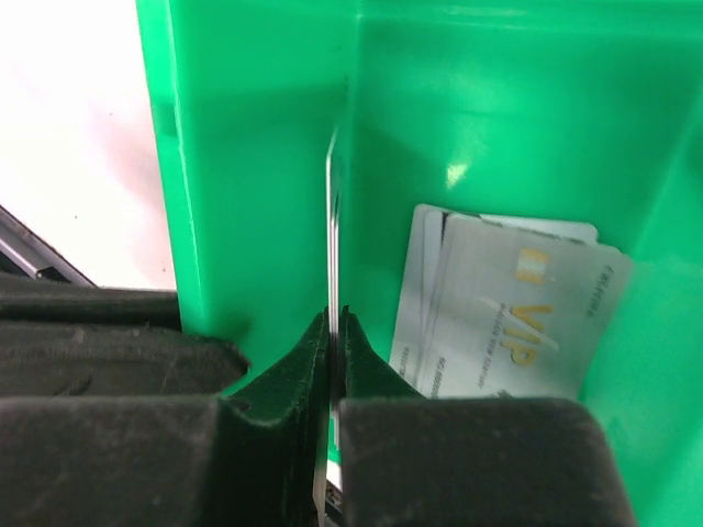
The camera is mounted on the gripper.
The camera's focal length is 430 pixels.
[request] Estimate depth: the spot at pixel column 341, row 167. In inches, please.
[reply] 5.8 inches
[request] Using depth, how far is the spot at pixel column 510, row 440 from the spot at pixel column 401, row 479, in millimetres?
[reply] 9 millimetres
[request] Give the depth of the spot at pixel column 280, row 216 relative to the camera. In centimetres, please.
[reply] 12.2 centimetres
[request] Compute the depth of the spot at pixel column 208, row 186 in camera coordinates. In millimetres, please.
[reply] 96 millimetres
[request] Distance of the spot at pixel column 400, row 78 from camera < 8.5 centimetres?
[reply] No
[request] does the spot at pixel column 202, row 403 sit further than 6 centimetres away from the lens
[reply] No
